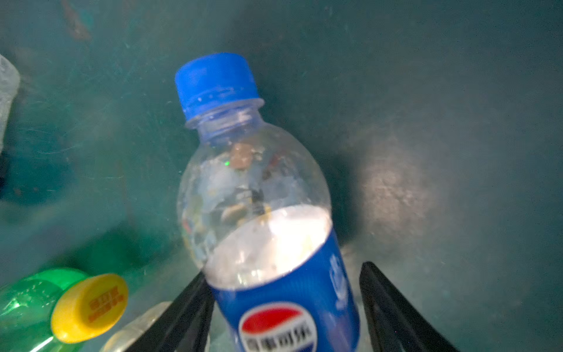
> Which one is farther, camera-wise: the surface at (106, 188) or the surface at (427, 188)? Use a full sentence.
Of the surface at (106, 188) and the surface at (427, 188), the more remote from the camera is the surface at (106, 188).
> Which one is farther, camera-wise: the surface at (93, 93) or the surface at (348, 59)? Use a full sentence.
Of the surface at (93, 93) and the surface at (348, 59), the more remote from the camera is the surface at (93, 93).
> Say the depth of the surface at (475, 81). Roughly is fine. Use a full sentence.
From the lens, the surface at (475, 81) is about 9 centimeters away.
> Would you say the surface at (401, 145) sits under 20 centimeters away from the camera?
yes
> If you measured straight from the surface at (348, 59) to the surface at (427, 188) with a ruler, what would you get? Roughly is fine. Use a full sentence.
The straight-line distance between the surface at (348, 59) and the surface at (427, 188) is 7 centimeters.
